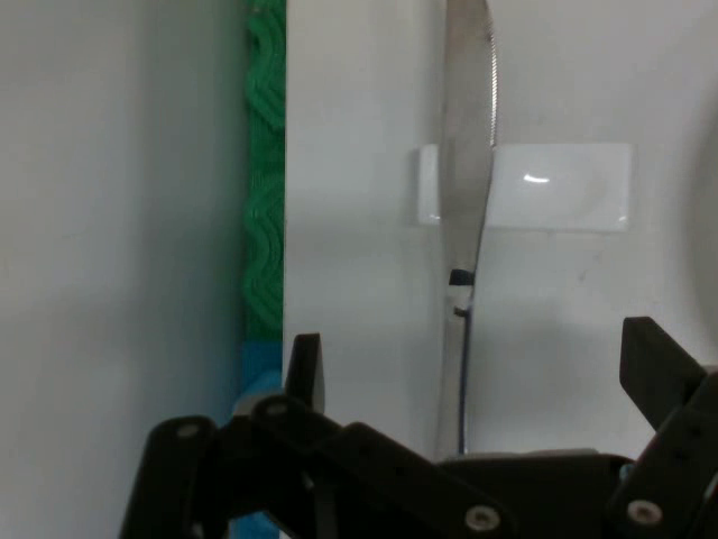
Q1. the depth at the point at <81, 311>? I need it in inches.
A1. 15.9 in

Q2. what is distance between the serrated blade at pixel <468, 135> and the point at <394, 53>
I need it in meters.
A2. 0.059 m

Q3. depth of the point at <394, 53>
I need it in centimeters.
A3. 27.9 cm

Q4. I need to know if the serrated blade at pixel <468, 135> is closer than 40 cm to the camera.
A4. yes

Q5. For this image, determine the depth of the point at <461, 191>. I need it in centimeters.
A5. 24.6 cm

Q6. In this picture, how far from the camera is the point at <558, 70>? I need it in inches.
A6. 10.1 in

